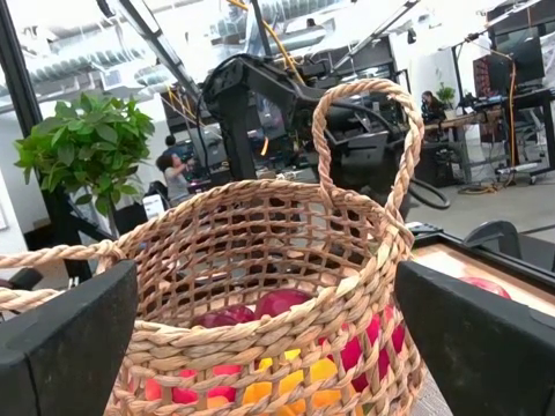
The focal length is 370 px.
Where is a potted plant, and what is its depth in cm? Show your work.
Position in the image: (90, 146)
Edges: (24, 138), (142, 161)
Size in the image = √((142 − 24)² + (161 − 138)²) = 120 px
Actual size ≈ 19.1 cm
Distance from the camera = focal length × actual size / size in the image = 370 × 19.1 / 120 = 58.9 cm
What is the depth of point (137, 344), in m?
0.210
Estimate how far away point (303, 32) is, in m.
5.368
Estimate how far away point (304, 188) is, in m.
0.419
